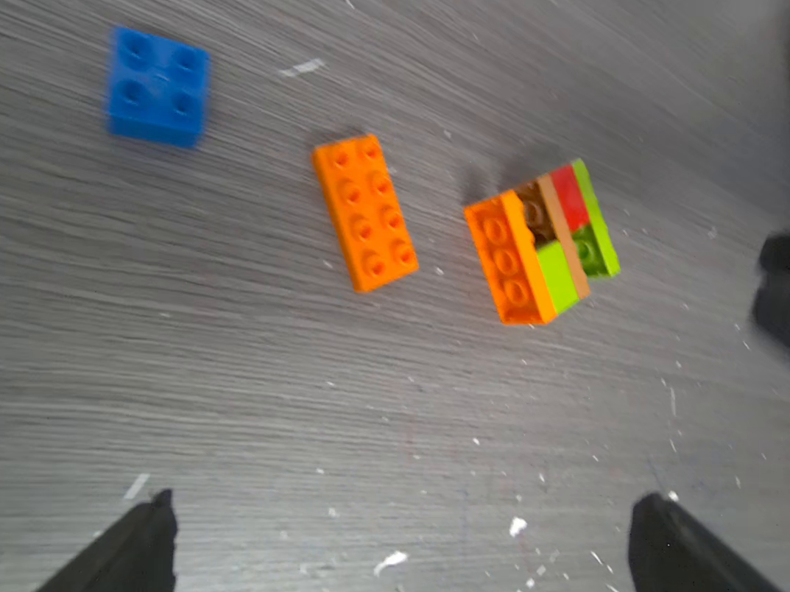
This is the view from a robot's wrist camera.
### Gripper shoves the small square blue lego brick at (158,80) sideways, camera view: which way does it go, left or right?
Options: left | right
left

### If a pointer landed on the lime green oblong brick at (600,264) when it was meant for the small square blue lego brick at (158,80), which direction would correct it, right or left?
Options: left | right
left

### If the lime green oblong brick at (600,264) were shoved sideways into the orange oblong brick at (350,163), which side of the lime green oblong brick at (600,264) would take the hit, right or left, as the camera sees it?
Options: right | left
left

